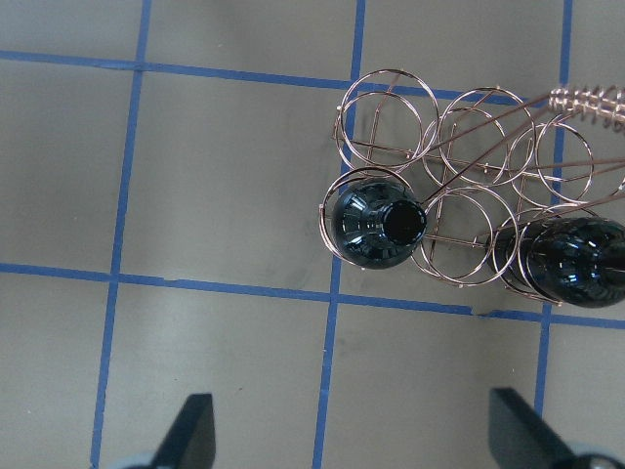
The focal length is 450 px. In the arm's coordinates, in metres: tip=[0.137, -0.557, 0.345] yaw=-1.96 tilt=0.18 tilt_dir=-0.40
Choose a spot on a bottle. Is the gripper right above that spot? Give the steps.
Bottle: at (378, 219)
Going straight down, the gripper lands at: (327, 312)
Offset right in the picture ≈ 0.025 m
Offset up in the picture ≈ 0.075 m
Picture right, in the arm's axes = (cos(yaw), sin(yaw)) = (cos(-1.96), sin(-1.96)) = (-0.379, -0.925)
Picture up, in the arm's axes = (-sin(yaw), cos(yaw)) = (0.925, -0.379)
Move = offset right × picture right + offset up × picture up = 0.025 × (-0.379, -0.925) + 0.075 × (0.925, -0.379) = (0.060, -0.052) m
New position = tip + move = (0.137, -0.557) + (0.060, -0.052) = (0.197, -0.609) m
Length of the move = √(0.060² + (-0.052)²) = 0.079 m
Lined up (within 0.02 m)? 0.079 ≥ 0.02, so no
